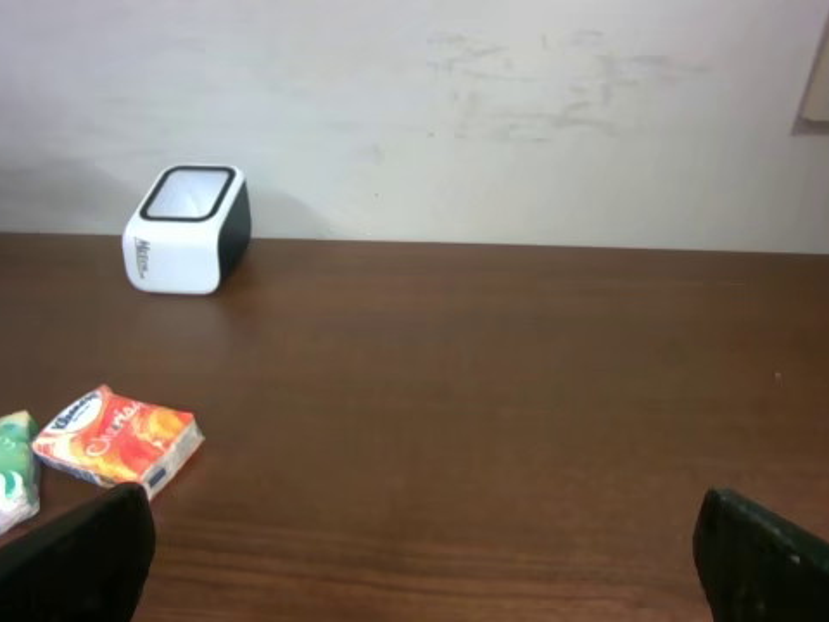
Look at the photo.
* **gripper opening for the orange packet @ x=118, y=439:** 0.050 meters
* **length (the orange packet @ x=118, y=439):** 0.081 meters
